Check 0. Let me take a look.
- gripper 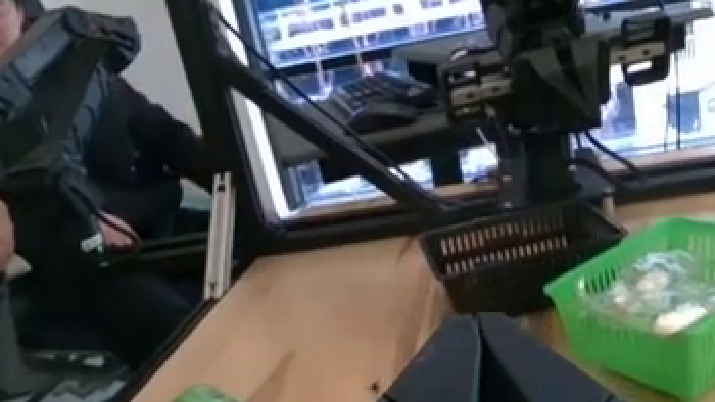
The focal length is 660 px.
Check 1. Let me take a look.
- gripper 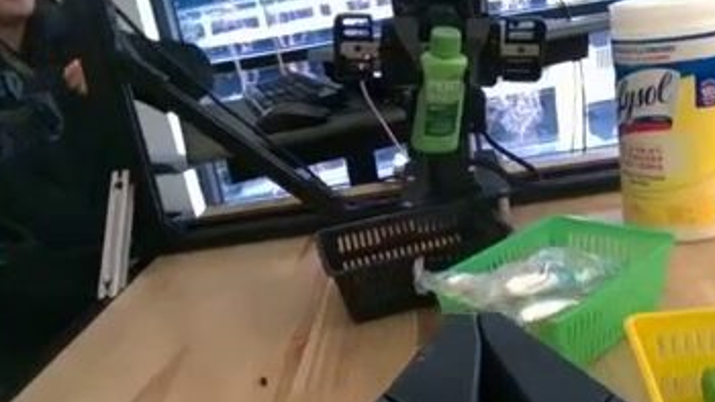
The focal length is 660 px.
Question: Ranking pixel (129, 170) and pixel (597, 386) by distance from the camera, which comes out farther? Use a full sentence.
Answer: Checking pixel (129, 170) against pixel (597, 386), the farther from the camera turns out to be pixel (129, 170).

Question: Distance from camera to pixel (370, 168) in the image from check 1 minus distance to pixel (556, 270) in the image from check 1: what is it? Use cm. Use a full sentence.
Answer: Pixel (370, 168) in the image from check 1 is farther from the camera than pixel (556, 270) in the image from check 1 by 76.4 cm.

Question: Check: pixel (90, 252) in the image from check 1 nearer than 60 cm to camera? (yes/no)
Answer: no

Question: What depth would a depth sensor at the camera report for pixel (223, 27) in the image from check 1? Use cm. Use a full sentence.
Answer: The depth of pixel (223, 27) in the image from check 1 is 371.4 cm.

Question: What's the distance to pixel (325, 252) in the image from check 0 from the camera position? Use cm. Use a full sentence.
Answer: Along the camera's viewing axis, pixel (325, 252) in the image from check 0 is 80.5 cm out.

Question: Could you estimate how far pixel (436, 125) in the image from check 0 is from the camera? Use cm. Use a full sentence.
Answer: From the lens, pixel (436, 125) in the image from check 0 is about 111.9 cm away.

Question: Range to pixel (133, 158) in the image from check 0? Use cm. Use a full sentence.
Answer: The image puts pixel (133, 158) in the image from check 0 at a depth of 97.9 cm.

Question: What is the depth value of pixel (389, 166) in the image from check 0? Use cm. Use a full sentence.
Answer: The z-distance from the camera to pixel (389, 166) in the image from check 0 is 81.2 cm.

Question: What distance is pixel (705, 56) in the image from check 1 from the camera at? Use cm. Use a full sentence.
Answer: Along the camera's viewing axis, pixel (705, 56) in the image from check 1 is 52.9 cm out.

